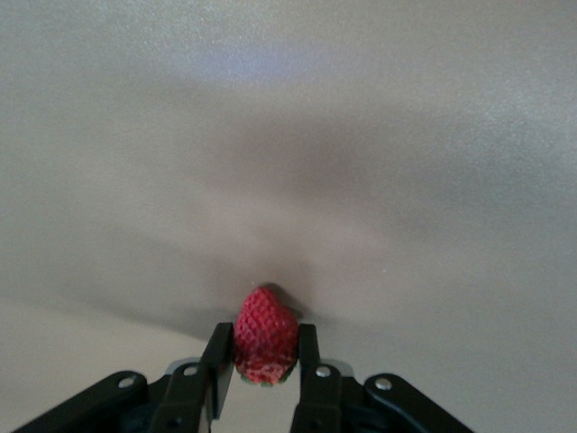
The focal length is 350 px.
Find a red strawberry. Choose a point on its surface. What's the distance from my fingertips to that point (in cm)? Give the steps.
Where the fingertips would meet: pixel (267, 345), depth: about 16.4 cm
Red strawberry: pixel (265, 327), depth: about 13.9 cm
Ahead = object depth - fingertip depth = 13.9 - 16.4 = -2.5 cm
Right of the fingertips: about 0.1 cm
Down from the fingertips: about -1.6 cm
Distance = sqrt(ahead^2 + right^2 + down^2) = sqrt((-2.5)^2 + 0.1^2 + (-1.6)^2) = 3.0 cm
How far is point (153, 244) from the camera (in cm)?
15.1
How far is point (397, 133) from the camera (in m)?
0.128
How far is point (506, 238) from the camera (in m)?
0.141
